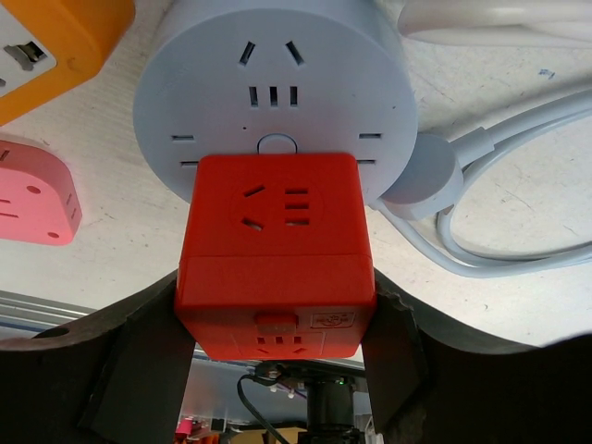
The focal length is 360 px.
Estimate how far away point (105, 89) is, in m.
0.145
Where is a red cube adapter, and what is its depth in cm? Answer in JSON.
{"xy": [276, 284], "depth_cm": 10.4}
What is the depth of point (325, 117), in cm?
12.0
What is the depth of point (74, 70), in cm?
10.5
